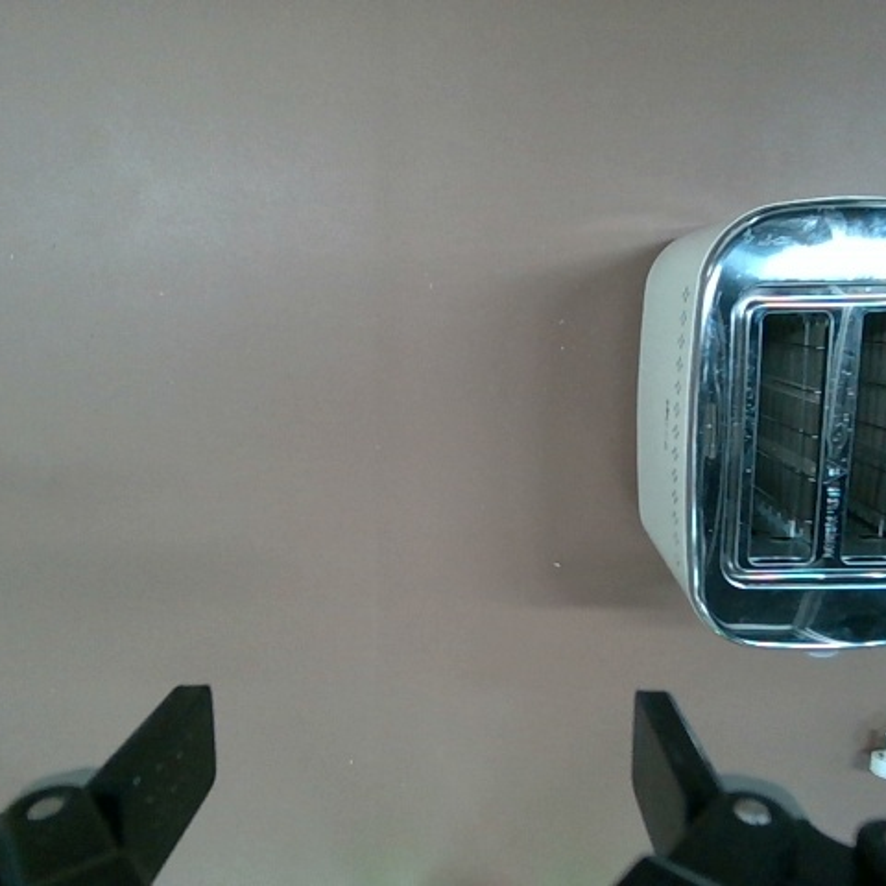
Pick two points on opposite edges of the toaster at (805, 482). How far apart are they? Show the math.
Real span ≈ 25.0 cm
Edges: (797, 647), (820, 199)
Apparent span = sqrt((820 - 797)^2 + (647 - 199)^2) = 449 px
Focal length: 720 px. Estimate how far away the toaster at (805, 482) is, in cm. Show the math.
Depth = focal length * real span / apparent span = 720 * 25.0 / 449 = 40.1 cm
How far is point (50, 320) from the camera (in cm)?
56.4
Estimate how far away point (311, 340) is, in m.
0.563
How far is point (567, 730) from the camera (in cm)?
62.2
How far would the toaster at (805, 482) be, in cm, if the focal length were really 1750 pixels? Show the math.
Depth = focal length * real span / apparent span = 1750 * 25.0 / 449 = 97.4 cm
